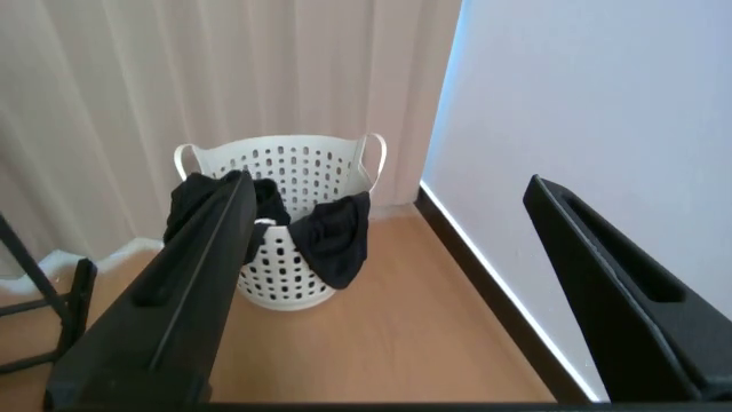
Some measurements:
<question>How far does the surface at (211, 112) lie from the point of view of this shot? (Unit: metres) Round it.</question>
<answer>Depth: 0.89 m.</answer>
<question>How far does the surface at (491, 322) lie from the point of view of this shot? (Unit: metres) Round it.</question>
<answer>Depth: 1.01 m.</answer>
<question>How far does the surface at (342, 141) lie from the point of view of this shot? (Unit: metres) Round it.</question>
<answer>Depth: 1.02 m.</answer>
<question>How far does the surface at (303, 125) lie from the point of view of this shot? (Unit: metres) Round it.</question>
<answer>Depth: 1.02 m.</answer>
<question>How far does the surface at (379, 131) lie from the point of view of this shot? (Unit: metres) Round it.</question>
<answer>Depth: 1.09 m.</answer>
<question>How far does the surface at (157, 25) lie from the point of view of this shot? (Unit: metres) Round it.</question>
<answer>Depth: 0.76 m.</answer>
